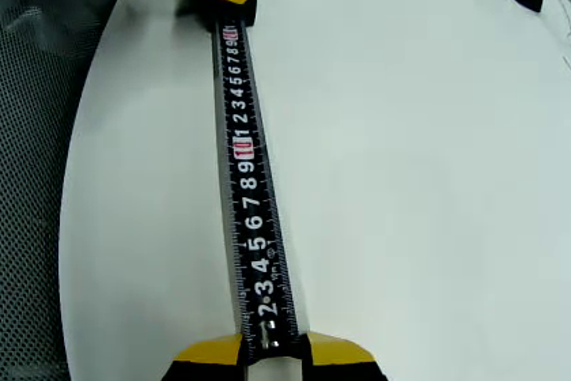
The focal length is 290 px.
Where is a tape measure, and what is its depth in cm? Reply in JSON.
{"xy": [269, 324], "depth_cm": 11.5}
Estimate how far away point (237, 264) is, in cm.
12.5
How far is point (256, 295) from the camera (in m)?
0.120
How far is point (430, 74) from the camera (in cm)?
17.6
